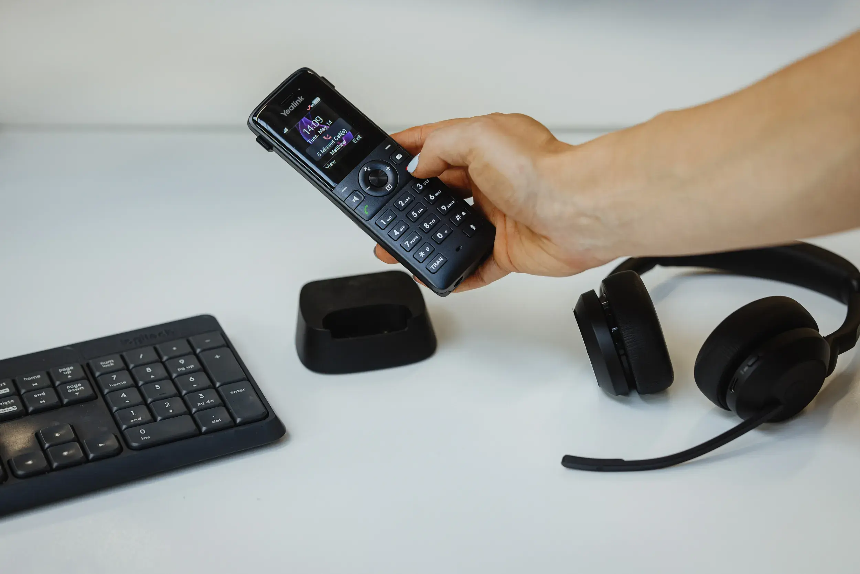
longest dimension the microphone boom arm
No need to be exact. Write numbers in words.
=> four inches
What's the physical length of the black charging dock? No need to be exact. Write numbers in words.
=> three inches
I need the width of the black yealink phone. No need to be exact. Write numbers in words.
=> two inches
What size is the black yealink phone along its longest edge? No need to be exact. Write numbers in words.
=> six inches
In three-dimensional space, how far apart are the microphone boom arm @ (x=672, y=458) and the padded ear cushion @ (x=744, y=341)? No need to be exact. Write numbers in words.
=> three inches
